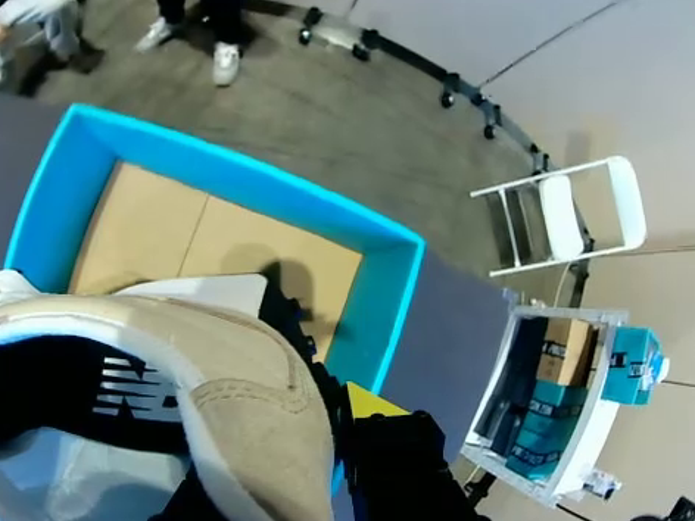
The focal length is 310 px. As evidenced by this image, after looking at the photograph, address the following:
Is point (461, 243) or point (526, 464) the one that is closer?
point (526, 464)

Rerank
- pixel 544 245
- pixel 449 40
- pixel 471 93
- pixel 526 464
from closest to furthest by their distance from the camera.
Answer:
pixel 526 464 → pixel 449 40 → pixel 471 93 → pixel 544 245

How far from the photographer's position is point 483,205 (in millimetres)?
1540

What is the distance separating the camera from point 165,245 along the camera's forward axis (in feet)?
1.070

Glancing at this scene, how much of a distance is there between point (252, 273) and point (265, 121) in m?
0.994

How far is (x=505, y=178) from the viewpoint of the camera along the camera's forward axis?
5.356 ft

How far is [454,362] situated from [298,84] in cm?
126.2

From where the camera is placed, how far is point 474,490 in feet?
4.648

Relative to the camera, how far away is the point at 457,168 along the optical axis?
58.54 inches

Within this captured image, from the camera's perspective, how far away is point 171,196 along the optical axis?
330mm

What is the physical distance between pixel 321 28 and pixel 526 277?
5.930 ft

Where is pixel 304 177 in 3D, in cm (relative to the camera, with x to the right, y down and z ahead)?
(-16.7, -32.7, 117.9)

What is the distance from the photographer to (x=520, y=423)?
109.8cm

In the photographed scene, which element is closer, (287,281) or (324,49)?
(287,281)

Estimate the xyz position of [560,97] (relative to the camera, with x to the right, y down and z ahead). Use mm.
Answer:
(1198, -901, 1242)

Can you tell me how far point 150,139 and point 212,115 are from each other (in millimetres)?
1028

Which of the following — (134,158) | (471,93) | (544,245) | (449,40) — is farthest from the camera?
(544,245)

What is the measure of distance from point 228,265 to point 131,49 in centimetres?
144.8

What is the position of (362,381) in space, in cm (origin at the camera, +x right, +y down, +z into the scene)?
(1.6, 11.6, 28.1)

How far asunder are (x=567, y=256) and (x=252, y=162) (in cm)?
143.5

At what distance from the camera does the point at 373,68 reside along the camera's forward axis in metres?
1.370

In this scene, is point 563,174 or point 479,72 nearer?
point 563,174

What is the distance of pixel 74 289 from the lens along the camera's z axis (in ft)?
0.906
